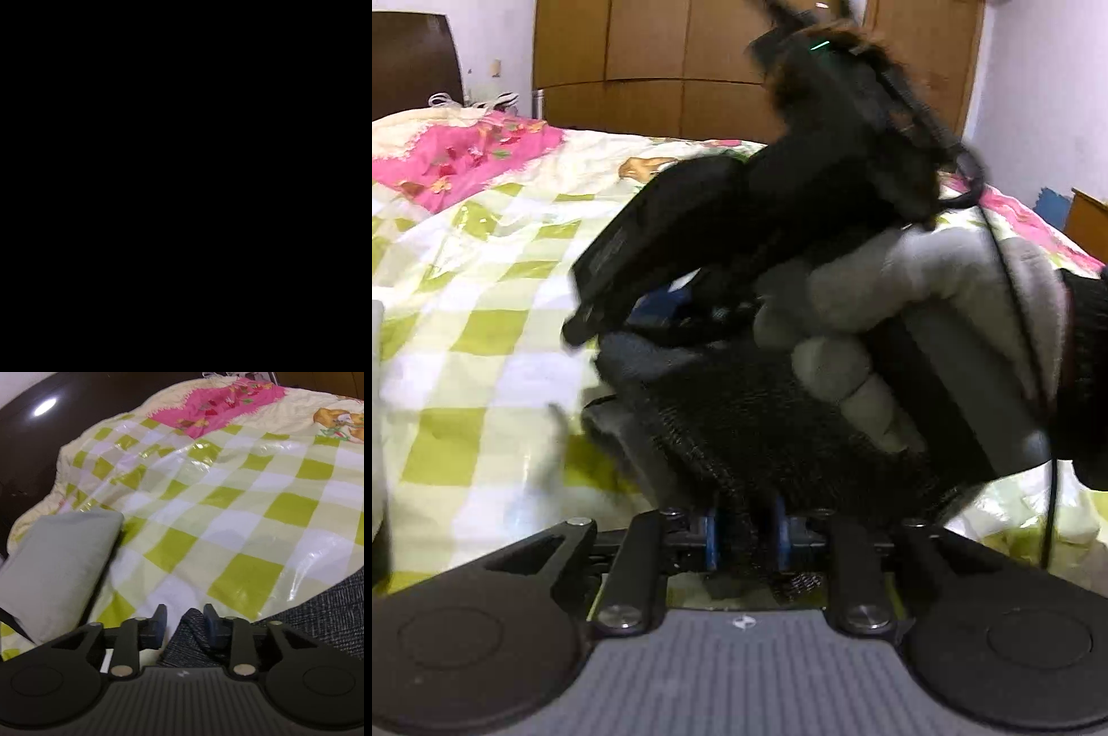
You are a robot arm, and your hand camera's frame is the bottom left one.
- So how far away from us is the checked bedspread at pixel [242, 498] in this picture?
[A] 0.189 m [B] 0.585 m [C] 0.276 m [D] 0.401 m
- C
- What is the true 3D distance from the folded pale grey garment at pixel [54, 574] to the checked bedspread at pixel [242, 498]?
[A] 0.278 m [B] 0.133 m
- A
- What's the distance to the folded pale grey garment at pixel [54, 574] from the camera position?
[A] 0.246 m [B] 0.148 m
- A
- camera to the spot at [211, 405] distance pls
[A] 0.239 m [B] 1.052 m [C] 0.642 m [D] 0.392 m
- C
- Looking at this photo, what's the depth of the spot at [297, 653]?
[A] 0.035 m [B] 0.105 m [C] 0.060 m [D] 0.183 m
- C
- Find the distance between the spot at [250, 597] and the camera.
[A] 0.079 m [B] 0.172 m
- B
